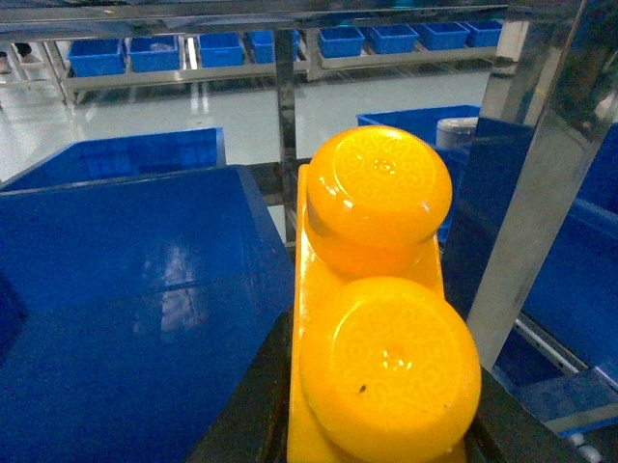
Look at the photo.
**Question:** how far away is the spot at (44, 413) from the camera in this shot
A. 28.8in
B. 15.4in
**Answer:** B. 15.4in

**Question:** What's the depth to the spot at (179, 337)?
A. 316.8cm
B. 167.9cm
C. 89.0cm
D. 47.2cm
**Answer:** D. 47.2cm

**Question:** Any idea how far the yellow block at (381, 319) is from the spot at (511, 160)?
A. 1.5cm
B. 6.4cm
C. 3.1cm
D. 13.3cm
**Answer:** D. 13.3cm

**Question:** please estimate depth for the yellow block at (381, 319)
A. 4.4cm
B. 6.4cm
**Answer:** B. 6.4cm

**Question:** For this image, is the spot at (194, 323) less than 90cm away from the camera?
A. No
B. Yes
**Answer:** B. Yes

